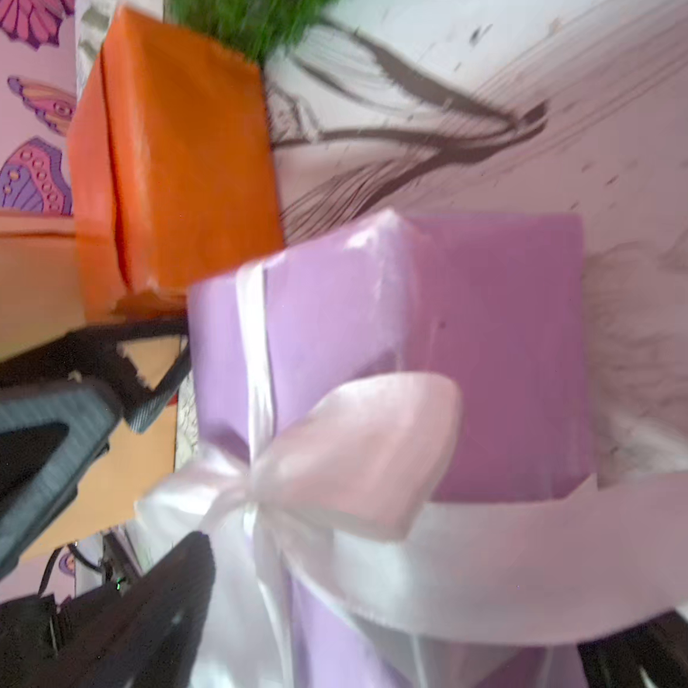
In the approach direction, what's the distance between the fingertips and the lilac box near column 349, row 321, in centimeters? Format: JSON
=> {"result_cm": 2.3}
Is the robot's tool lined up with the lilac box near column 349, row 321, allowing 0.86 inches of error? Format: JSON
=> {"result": false}
